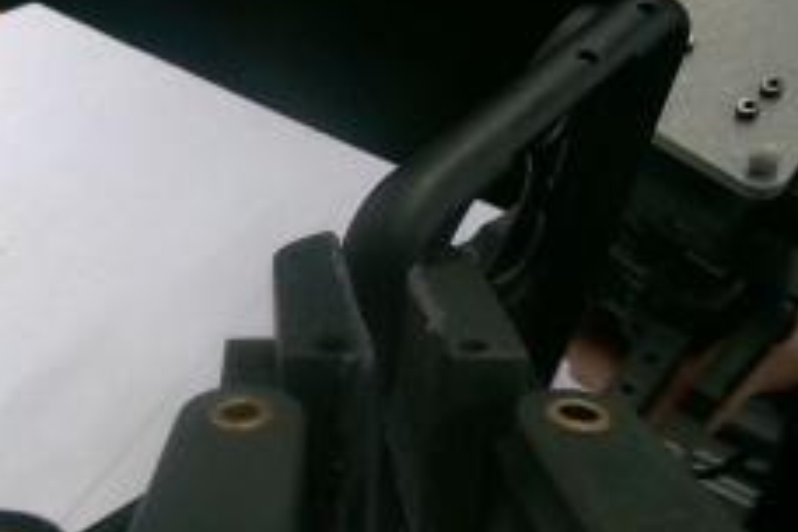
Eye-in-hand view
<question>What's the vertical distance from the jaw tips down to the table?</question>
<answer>roughly 7.6 inches</answer>
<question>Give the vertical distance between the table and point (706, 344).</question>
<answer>roughly 6.0 inches</answer>
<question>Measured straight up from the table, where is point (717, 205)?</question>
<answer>roughly 7.3 inches</answer>
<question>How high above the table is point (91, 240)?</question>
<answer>roughly 0.0 inches</answer>
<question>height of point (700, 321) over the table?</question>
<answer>roughly 6.3 inches</answer>
